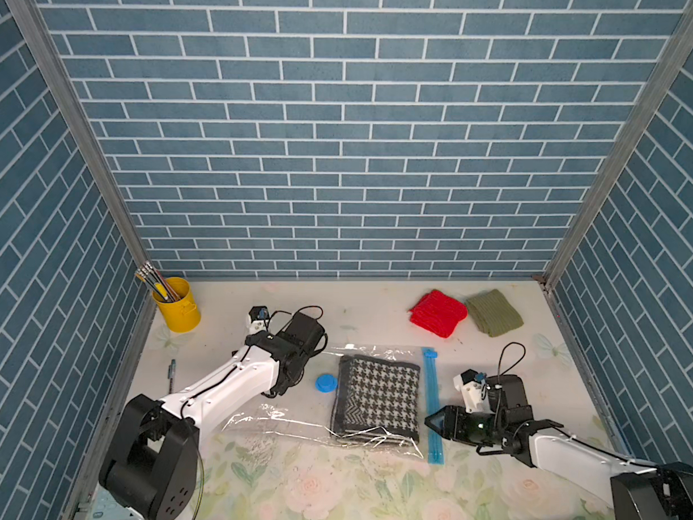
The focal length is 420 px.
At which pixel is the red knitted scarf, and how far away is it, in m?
(438, 313), 1.101 m
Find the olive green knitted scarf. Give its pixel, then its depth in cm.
(491, 311), 110.1 cm
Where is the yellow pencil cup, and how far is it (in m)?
(182, 316), 1.070 m
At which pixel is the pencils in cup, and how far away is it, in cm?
(149, 273), 101.8 cm
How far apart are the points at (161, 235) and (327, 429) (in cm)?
69.9
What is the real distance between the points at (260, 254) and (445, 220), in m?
0.523
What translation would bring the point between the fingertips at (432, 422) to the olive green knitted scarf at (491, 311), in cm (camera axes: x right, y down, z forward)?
20.0, -24.5, 19.4
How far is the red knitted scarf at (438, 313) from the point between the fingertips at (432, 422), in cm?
31.4
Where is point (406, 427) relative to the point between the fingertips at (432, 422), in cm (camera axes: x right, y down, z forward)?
-5.9, 0.7, -1.4
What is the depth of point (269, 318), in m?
0.798
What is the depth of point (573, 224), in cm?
111.0
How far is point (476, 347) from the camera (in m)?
1.098
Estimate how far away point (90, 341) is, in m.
0.955
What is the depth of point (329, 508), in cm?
82.9
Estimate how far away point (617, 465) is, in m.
0.503
